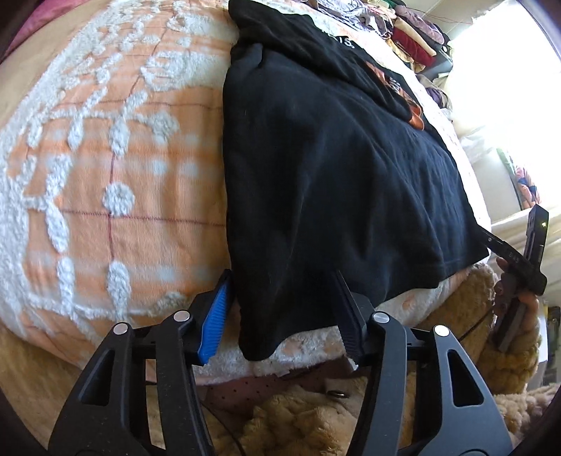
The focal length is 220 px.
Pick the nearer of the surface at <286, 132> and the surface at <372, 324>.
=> That's the surface at <372, 324>.
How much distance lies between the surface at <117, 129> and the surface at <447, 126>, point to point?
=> About 811 millimeters apart.
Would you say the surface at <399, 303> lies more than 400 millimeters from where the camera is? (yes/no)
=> No
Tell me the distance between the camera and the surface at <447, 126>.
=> The camera is 497 millimeters from the surface at <447, 126>.
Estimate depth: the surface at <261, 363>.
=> Somewhere near 133 millimeters.
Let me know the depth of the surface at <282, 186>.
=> The surface at <282, 186> sits about 116 millimeters away.
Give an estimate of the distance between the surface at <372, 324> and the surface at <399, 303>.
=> Close to 142 millimeters.
